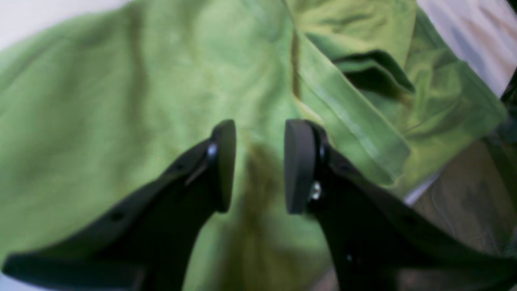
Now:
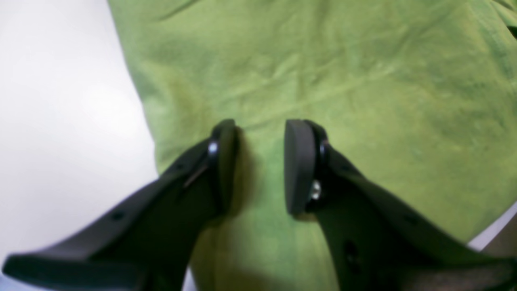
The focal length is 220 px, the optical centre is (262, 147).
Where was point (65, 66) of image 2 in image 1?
out of view
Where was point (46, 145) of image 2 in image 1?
out of view
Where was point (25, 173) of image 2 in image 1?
out of view
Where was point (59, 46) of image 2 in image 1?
out of view
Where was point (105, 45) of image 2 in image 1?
out of view
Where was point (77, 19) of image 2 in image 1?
out of view
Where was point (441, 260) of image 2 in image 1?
on the gripper
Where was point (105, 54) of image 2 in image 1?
out of view
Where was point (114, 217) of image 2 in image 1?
on the gripper
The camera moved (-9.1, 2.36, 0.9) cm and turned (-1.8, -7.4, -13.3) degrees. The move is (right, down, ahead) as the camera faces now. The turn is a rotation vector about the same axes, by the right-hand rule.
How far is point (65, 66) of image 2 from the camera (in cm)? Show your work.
Match in image 1: out of view, so can't triangulate
Depth by eye ≈ 11.9 cm
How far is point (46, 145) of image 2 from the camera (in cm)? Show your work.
Match in image 1: out of view, so can't triangulate
Depth by eye ≈ 11.3 cm
